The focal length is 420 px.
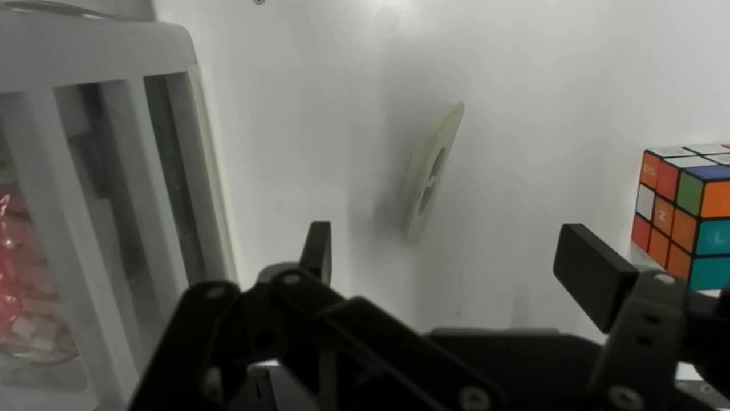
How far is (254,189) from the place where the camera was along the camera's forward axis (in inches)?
11.04

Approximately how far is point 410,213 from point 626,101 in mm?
137

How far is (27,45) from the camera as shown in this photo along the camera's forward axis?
5.84 inches

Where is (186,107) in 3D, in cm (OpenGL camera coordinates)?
(-10.9, 6.1, -25.2)

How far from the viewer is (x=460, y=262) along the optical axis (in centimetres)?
28.1

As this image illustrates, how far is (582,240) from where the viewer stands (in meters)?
0.14

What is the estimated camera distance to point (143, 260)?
0.23m

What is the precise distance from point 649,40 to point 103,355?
309 mm

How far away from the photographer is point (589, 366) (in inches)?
3.35

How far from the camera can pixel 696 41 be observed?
0.713 feet

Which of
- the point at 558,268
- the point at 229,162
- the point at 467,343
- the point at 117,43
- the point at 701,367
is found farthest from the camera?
the point at 229,162

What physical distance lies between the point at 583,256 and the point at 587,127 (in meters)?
0.13

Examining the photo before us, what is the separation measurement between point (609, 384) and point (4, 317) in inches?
11.74

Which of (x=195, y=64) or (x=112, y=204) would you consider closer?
(x=112, y=204)

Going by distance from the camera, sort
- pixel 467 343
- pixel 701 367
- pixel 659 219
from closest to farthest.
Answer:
pixel 467 343, pixel 701 367, pixel 659 219

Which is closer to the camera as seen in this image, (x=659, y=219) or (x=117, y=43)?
(x=117, y=43)

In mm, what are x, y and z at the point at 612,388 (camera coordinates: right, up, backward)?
(41, -30, -70)

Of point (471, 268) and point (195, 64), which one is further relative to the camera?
point (471, 268)

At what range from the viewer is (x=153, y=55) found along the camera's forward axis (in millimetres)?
216

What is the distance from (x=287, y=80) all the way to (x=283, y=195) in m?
0.07

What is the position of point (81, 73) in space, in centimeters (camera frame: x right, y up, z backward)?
(-11.7, 5.5, -17.1)

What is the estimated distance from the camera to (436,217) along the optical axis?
271mm

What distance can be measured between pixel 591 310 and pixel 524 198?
0.429 feet
